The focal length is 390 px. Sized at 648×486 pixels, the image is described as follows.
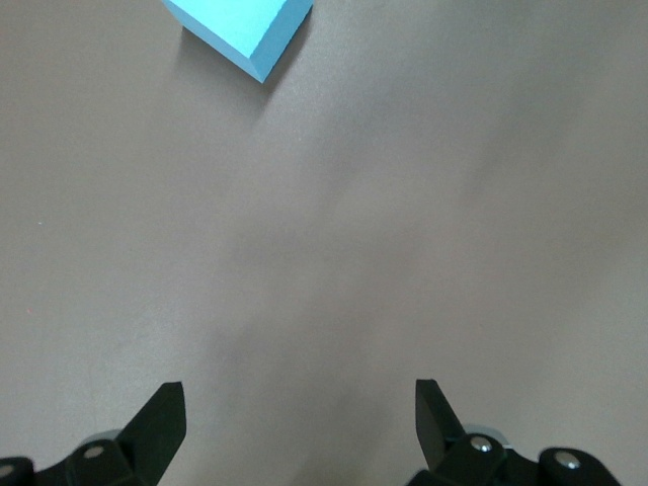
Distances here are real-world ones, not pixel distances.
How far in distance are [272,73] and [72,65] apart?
12.6cm

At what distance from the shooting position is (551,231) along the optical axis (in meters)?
0.284

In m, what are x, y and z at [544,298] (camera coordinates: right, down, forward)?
(0.164, 0.040, 0.293)

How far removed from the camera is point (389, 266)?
282 millimetres

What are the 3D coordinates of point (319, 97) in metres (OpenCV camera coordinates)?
(-0.005, -0.097, 0.257)

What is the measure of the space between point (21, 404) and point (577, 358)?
42.1 centimetres

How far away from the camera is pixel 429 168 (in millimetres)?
270

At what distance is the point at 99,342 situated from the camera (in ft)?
0.917

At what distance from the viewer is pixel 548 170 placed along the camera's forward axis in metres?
0.275

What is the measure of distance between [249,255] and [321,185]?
0.229ft

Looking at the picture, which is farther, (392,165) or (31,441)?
(31,441)

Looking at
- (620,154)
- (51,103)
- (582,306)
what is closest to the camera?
(51,103)

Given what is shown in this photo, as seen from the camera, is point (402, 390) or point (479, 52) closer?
point (479, 52)

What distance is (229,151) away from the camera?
0.261 metres

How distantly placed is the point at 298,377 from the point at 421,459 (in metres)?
0.124

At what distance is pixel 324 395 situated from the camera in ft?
0.975

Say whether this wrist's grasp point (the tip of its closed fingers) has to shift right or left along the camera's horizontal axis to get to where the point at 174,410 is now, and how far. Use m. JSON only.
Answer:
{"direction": "left", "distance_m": 0.043}

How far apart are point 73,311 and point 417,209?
0.253 metres

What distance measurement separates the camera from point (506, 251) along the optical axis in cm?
28.4

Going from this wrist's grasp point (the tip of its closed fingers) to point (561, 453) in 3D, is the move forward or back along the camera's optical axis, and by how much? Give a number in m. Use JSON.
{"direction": "back", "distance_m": 0.066}

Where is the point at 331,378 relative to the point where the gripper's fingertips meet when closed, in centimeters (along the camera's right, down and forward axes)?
(1.5, 4.1, 13.1)

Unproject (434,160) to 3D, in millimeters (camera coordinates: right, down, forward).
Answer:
(75, -58, 269)

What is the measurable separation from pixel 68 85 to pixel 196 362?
0.205m

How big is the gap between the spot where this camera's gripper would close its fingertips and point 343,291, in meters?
0.124

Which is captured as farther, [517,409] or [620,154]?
[517,409]

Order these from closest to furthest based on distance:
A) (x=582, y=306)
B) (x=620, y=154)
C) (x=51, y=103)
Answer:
1. (x=51, y=103)
2. (x=620, y=154)
3. (x=582, y=306)

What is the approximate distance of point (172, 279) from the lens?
27.4cm
